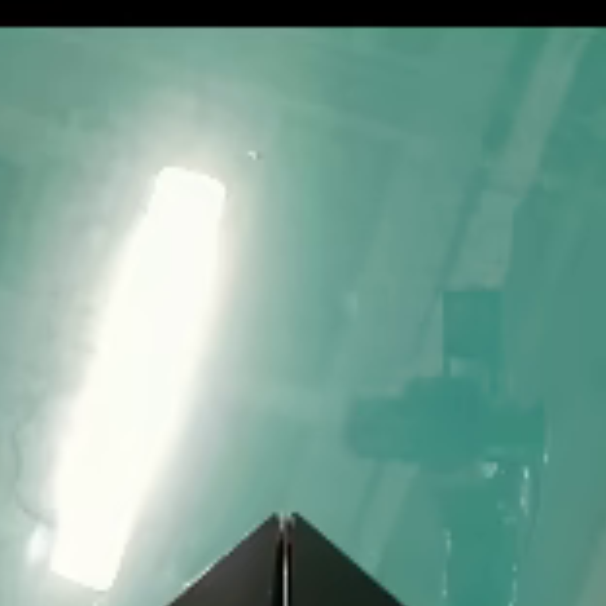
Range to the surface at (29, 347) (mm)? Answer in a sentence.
The estimated depth of the surface at (29, 347) from the camera is 355mm.

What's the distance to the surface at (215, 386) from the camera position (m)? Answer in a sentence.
Along the camera's viewing axis, the surface at (215, 386) is 0.347m out.

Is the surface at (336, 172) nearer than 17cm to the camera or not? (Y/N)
N

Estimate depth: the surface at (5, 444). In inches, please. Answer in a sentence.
Along the camera's viewing axis, the surface at (5, 444) is 14.0in out.

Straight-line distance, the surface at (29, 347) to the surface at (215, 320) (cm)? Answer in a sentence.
The distance separating the surface at (29, 347) and the surface at (215, 320) is roughly 7.8cm.

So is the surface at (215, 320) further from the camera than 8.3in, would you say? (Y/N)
Y

